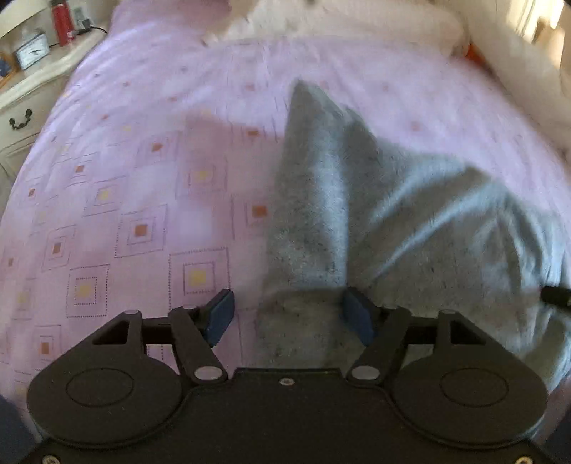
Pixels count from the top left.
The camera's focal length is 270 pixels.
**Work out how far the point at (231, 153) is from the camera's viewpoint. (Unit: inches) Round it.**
7

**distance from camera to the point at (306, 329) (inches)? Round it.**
4

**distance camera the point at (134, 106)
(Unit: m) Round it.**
0.22

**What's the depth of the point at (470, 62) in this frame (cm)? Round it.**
41

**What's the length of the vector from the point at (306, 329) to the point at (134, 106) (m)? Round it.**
0.26

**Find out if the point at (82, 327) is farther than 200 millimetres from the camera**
no

